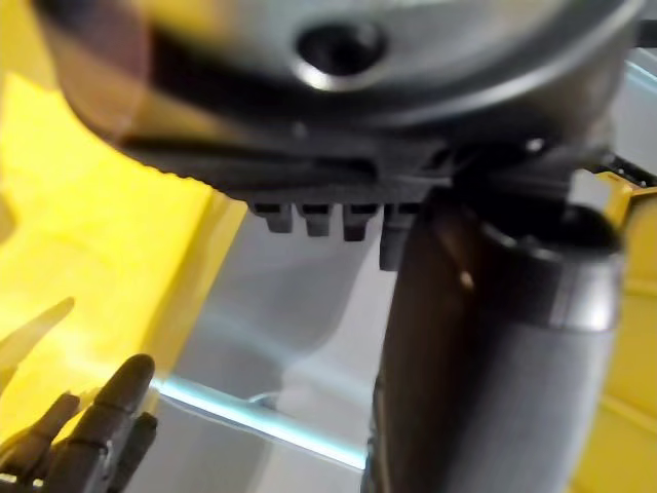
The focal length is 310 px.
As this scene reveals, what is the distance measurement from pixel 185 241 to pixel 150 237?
0.090 feet

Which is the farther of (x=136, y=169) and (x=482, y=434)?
(x=136, y=169)

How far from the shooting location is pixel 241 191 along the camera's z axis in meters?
0.07

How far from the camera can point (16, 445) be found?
0.588 ft

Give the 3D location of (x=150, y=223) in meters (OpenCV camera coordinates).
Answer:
(-0.123, -0.027, 0.197)

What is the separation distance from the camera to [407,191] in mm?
64

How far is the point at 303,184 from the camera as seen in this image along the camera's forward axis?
0.214 feet

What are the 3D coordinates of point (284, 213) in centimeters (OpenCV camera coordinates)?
(-1.9, -1.7, 10.0)

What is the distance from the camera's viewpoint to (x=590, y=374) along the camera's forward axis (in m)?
0.04

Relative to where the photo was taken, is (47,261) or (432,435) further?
(47,261)

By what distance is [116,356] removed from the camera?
0.21 metres

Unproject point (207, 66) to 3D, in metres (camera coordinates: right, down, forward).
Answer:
(-0.019, -0.028, 0.044)

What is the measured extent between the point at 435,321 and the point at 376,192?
0.03m

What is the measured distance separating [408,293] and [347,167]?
0.086 feet

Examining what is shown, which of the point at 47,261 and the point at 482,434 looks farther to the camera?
the point at 47,261

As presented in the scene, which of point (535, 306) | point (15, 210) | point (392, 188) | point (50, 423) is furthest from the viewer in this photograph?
point (50, 423)

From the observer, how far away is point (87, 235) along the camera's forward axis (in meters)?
0.17

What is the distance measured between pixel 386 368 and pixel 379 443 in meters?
0.02

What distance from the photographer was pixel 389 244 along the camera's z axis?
0.363 ft

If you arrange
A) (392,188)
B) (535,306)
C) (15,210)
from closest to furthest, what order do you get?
(535,306) → (392,188) → (15,210)

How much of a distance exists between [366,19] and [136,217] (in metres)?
0.20

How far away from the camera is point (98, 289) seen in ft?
0.59

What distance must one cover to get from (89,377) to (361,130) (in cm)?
23.8
